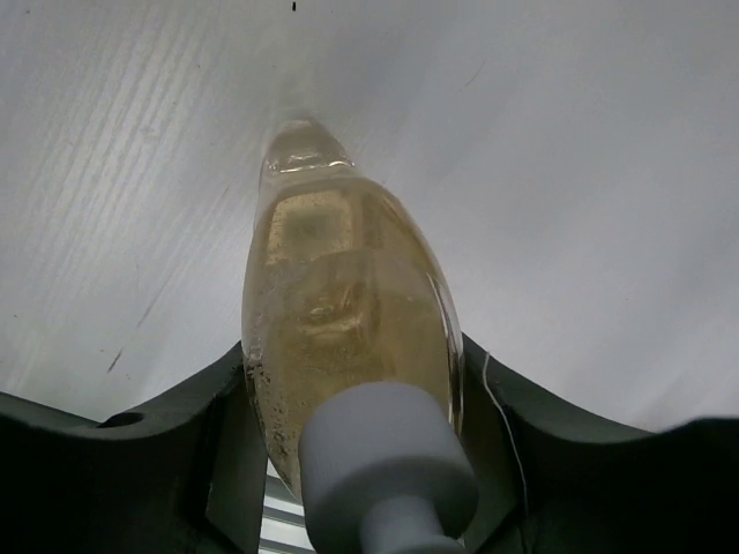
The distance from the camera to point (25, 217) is 20.5 cm.
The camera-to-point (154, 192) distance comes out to 21.3 cm.
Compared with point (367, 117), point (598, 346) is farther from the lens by 9.8 cm.
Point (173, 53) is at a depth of 19.3 cm.
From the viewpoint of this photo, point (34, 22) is 17.8 cm away.
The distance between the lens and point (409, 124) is 22.7 cm.
